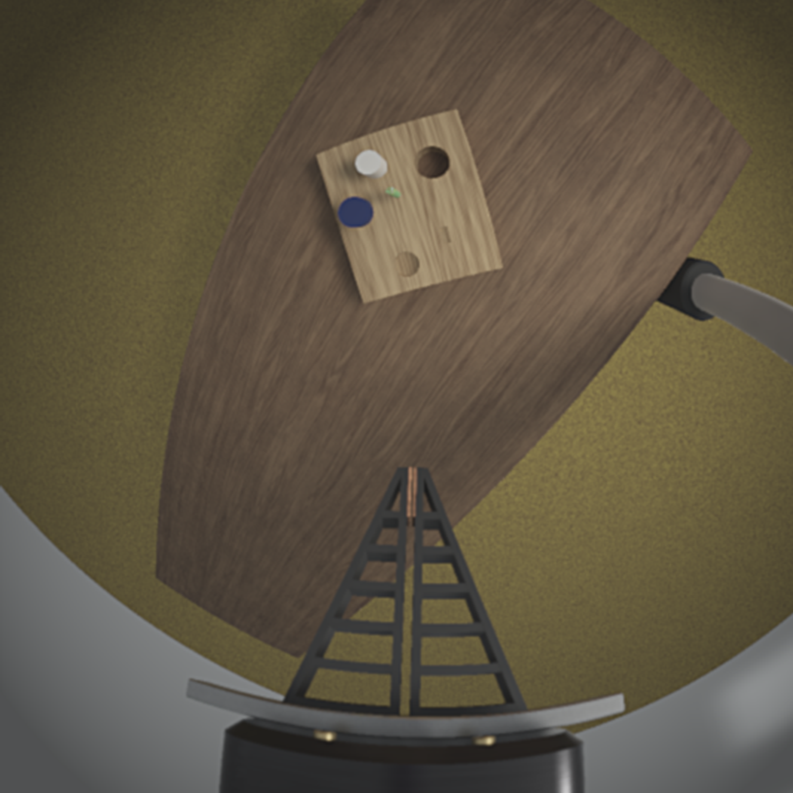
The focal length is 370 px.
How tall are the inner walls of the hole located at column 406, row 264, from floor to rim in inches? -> 0.4
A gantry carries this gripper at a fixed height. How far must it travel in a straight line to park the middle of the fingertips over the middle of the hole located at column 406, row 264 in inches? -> 2.5
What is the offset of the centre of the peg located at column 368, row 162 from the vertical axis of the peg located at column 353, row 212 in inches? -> 2.4
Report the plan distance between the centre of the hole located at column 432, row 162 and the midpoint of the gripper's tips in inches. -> 6.6
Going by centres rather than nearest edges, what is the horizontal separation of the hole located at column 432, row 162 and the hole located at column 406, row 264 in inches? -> 5.1
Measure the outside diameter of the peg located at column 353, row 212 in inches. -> 1.5
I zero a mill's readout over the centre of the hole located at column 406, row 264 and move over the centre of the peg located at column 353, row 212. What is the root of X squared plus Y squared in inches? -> 3.5
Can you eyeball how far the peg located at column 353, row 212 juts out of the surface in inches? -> 0.9
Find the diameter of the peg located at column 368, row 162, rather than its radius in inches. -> 1.1
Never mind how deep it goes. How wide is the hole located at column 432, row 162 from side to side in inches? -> 1.7
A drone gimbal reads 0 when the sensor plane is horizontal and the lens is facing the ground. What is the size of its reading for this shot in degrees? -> 27
